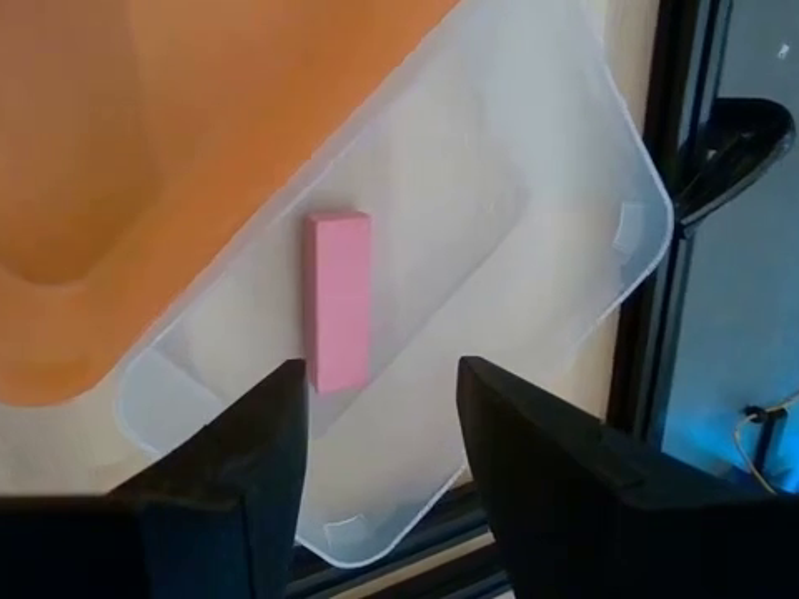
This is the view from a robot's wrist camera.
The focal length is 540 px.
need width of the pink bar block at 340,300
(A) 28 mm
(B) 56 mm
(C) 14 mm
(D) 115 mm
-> (A)
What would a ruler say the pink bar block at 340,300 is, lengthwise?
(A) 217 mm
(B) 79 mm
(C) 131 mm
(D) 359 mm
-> (B)
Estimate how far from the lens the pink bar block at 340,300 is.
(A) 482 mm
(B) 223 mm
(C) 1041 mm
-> (B)
